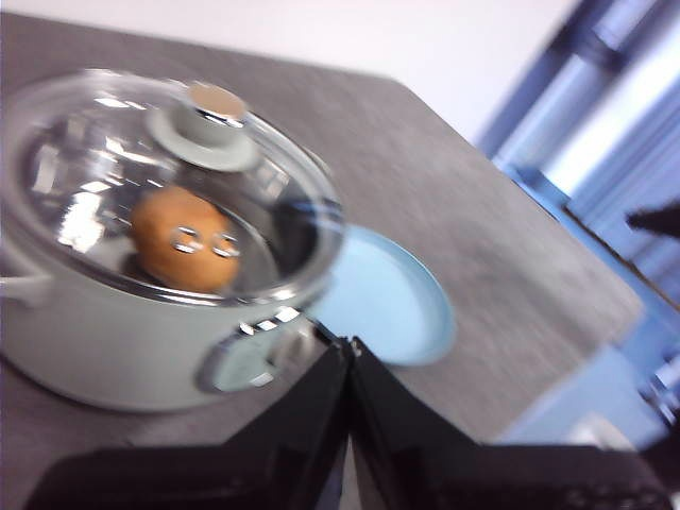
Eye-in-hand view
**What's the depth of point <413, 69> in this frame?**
Approx. 126.2 cm.

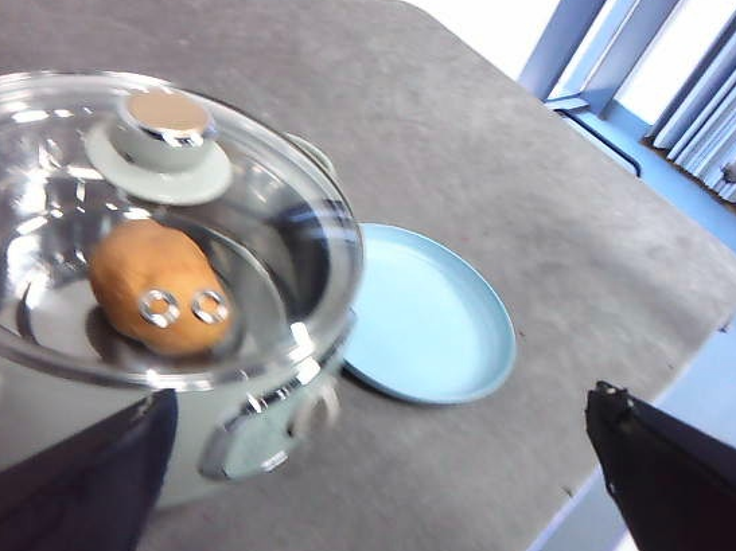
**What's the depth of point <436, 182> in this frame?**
Approx. 74.4 cm.

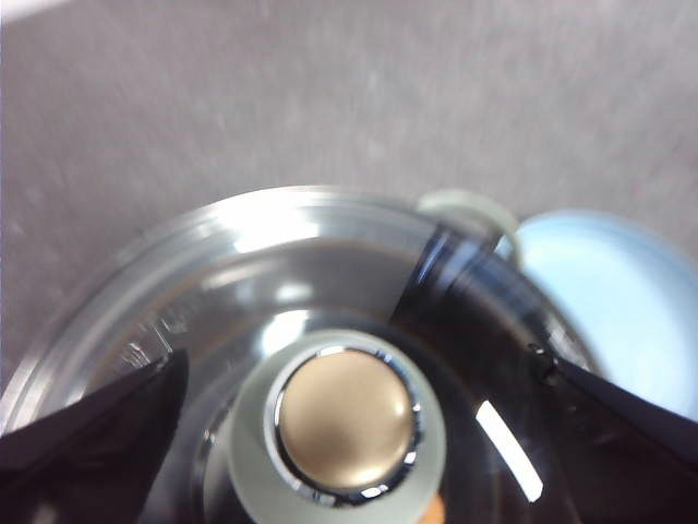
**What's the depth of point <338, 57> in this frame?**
Approx. 51.1 cm.

